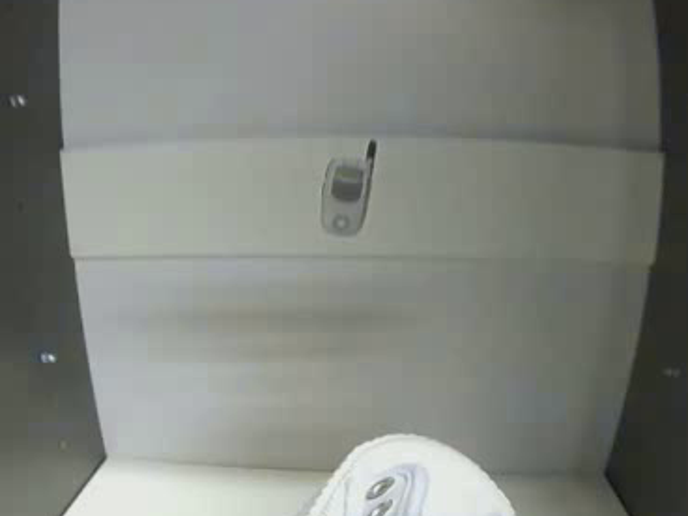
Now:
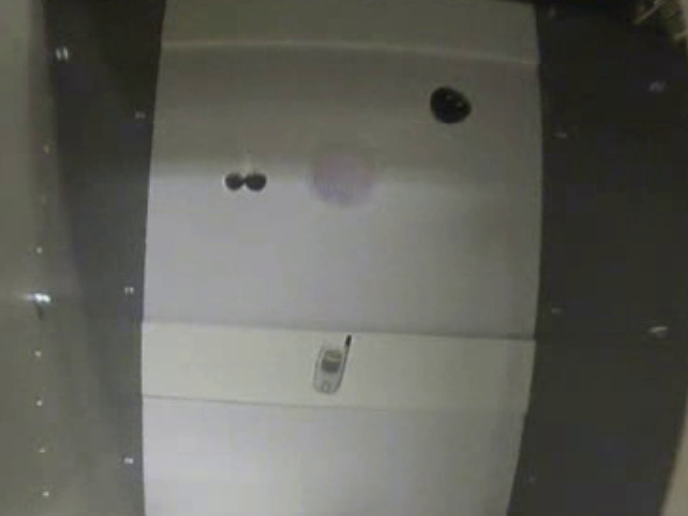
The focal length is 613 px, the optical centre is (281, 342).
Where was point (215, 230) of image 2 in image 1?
[157, 10]
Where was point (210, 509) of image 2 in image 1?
[192, 418]
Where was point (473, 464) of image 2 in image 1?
[575, 345]
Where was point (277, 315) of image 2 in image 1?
[261, 120]
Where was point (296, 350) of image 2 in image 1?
[293, 170]
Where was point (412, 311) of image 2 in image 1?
[470, 106]
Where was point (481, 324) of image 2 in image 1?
[579, 125]
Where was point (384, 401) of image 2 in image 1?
[435, 244]
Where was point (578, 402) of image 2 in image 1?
out of view
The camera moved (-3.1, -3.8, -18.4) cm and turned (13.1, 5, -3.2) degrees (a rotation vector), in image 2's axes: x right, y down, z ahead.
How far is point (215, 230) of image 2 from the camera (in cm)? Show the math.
In image 1: (157, 10)
Lens distortion: too large to triangulate
Depth by eye ≈ 51.5 cm
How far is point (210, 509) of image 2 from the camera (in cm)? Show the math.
In image 1: (192, 418)
Lens distortion: too large to triangulate
Depth by eye ≈ 53.4 cm
